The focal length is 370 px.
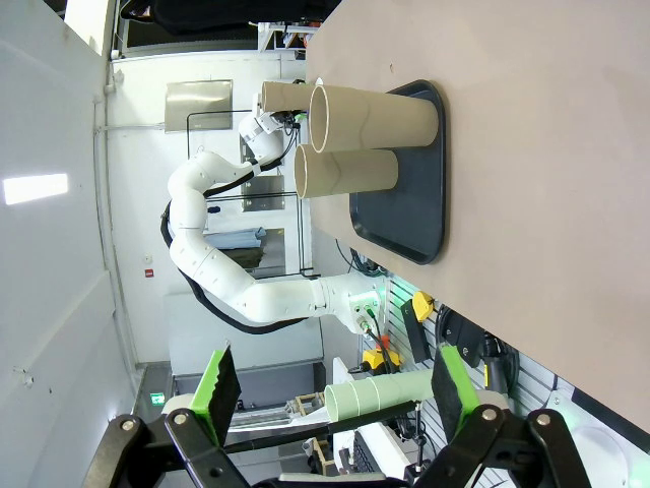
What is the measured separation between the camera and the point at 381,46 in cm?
57.8

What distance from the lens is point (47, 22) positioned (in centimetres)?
209.7

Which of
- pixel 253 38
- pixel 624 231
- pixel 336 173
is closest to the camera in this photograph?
pixel 624 231

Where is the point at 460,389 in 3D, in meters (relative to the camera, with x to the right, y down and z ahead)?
(0.043, 0.044, 0.108)

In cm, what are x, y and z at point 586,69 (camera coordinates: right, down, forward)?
(21.9, -15.4, 22.9)

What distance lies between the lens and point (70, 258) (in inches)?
118.21

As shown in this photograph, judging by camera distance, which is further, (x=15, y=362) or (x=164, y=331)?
(x=164, y=331)

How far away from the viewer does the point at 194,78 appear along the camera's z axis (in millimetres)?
3906

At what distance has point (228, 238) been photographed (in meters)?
4.190

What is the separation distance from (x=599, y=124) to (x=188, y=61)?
465.2cm

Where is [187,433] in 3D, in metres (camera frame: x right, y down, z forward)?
(-0.043, 0.056, 0.100)

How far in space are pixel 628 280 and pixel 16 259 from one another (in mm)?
3151

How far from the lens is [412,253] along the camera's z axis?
0.554m

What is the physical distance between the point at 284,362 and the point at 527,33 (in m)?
4.746

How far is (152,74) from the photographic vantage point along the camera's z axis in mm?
3793

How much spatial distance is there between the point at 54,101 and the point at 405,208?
3.568 m

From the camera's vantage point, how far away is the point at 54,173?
2.690 meters

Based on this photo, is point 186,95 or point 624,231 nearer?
point 624,231

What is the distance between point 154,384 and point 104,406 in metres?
1.083

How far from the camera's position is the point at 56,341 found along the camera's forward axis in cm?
252.3

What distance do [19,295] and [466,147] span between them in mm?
3008

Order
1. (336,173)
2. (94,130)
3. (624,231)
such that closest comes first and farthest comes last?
(624,231), (336,173), (94,130)

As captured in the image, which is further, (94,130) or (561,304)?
(94,130)
